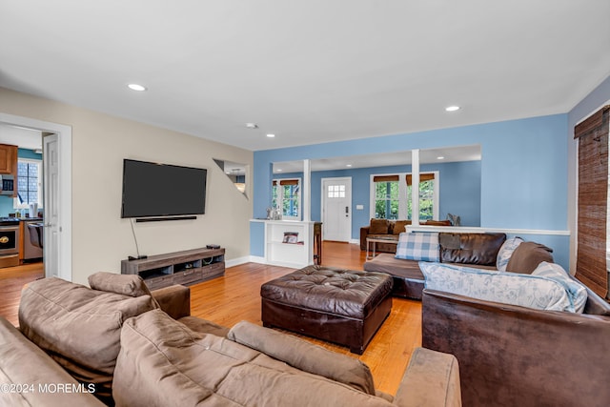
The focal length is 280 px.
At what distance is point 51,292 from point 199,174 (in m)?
3.58

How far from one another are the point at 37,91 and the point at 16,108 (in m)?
0.26

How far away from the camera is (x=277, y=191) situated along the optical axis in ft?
32.2

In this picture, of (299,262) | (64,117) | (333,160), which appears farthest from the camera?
(333,160)

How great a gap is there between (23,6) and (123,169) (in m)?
2.32

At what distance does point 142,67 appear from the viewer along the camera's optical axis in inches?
90.5

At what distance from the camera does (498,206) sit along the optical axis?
3768 mm

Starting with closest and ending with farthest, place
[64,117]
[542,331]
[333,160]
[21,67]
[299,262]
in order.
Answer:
[542,331] < [21,67] < [64,117] < [299,262] < [333,160]

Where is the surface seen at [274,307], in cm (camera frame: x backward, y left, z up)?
(-261, 28, -98)

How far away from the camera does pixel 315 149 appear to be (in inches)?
206

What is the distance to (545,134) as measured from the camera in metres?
3.48

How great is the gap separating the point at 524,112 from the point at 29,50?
491cm

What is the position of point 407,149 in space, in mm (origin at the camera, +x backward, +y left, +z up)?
(-4383, -1614, 856)

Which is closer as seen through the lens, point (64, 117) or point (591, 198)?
point (591, 198)

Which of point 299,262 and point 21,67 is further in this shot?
point 299,262

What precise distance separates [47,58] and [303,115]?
95.7 inches

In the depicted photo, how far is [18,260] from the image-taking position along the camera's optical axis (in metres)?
5.14

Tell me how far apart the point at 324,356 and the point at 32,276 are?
5.66 meters

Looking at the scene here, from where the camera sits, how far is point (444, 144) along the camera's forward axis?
13.4 ft

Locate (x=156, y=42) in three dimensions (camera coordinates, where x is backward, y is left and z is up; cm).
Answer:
(-194, 103, 112)

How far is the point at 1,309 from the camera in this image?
10.00 ft

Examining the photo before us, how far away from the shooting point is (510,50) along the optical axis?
204 centimetres

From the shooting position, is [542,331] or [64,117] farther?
[64,117]
